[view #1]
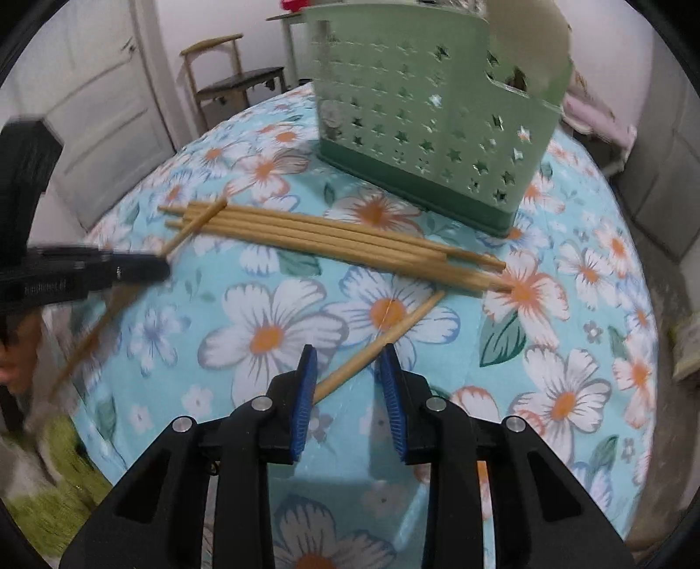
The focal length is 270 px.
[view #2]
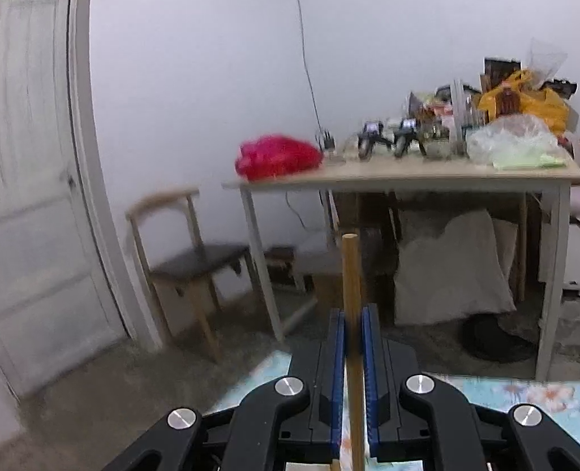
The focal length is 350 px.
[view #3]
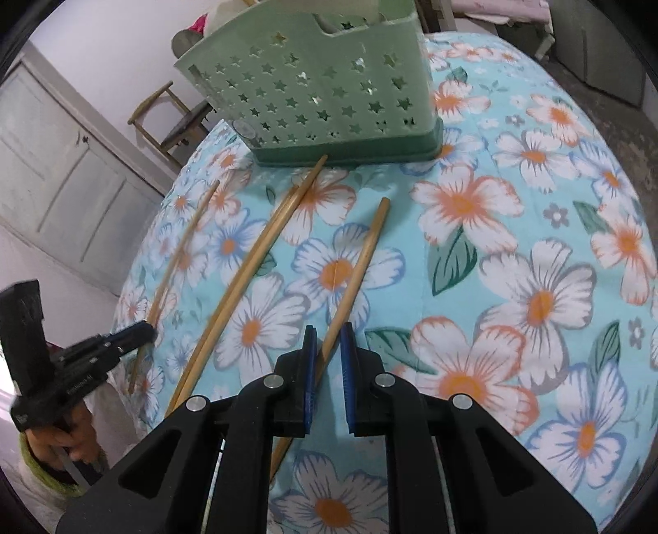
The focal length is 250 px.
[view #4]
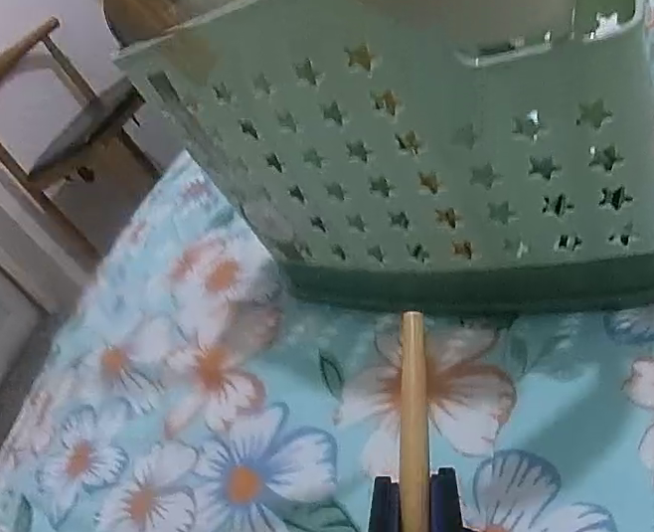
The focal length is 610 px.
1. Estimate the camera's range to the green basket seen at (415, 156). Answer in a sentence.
Its depth is about 7.3 in.
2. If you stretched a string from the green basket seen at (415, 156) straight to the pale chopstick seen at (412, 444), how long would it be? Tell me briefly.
Approximately 3.8 in.
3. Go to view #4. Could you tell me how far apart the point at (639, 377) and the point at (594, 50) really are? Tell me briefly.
Close to 4.0 in.
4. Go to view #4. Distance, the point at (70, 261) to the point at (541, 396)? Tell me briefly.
Estimated: 66.0 in.
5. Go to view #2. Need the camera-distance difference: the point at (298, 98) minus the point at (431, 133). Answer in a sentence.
The gap is 47.9 in.
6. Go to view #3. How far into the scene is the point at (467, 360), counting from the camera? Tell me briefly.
About 3.7 in.
